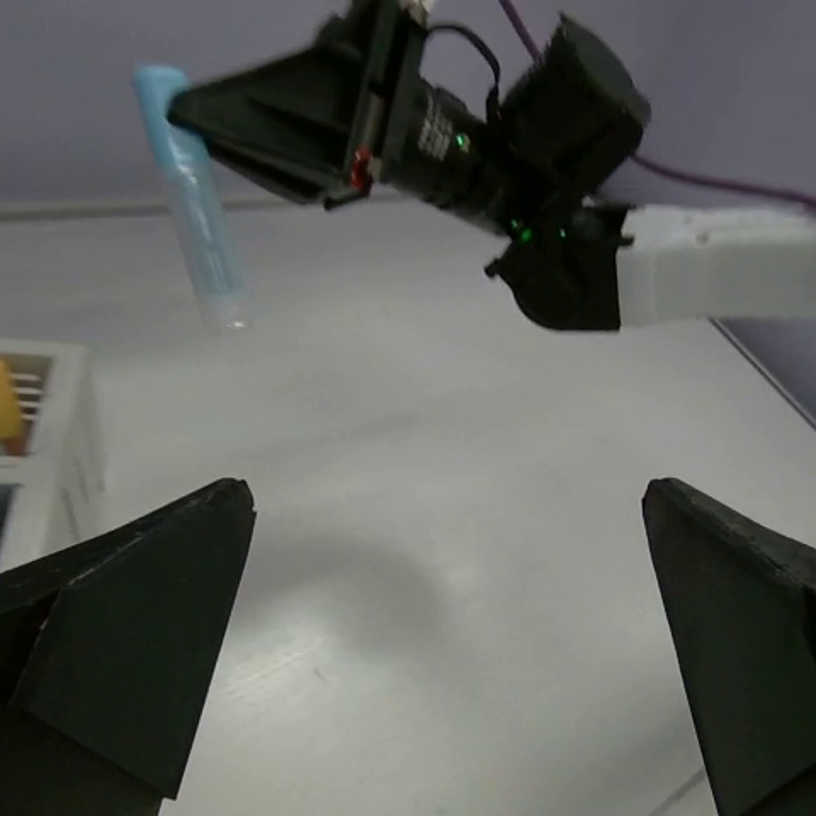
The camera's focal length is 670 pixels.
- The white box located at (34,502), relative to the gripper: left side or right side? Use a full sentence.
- With the gripper as reference, the white box located at (34,502) sits to the left.
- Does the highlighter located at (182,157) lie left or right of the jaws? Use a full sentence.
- Relative to my fingers, the highlighter located at (182,157) is on my left.
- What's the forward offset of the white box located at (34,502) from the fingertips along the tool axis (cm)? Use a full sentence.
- Along where the gripper points, the separation between its tips and the white box located at (34,502) is 9.5 centimetres.
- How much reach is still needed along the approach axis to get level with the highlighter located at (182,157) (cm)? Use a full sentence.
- Only counting the approach direction, the highlighter located at (182,157) is forward of the fingertip plane by 18.9 centimetres.
